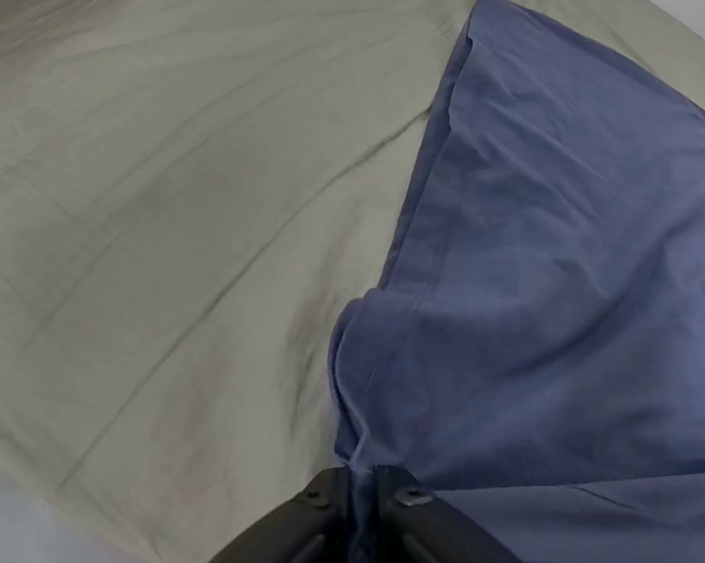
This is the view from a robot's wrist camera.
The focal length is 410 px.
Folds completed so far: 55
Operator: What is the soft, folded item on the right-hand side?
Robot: It is a piece of blue fabric, possibly a garment or a sheet.
Operator: I need the actual distance from pixel (290, 59) to the cloth @ (606, 271), not the on-screen one. (Unit: m) Round it.
Robot: 0.23 metres
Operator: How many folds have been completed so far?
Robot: 55 folds
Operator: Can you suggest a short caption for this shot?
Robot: Gripper pinching folded fabric
Operator: Figure out whether pixel (170, 41) or the cloth @ (606, 271) is nearer the camera.
Robot: the cloth @ (606, 271)
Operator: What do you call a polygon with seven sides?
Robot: A polygon with seven sides is called a heptagon.
Operator: Which is farther from the spot the photo was taken from, pixel (38, 374) or pixel (364, 125)?
Robot: pixel (364, 125)
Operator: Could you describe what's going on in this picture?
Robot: A dark two-fingered gripper at the bottom is pinching the edge of some folded fabric. The fabric lies on a wrinkled, dull greenish-beige covering, with paler patches showing at two corners of the view.
Operator: Tell me whether pixel (290, 59) is closer to the camera than pixel (269, 254).
Robot: no
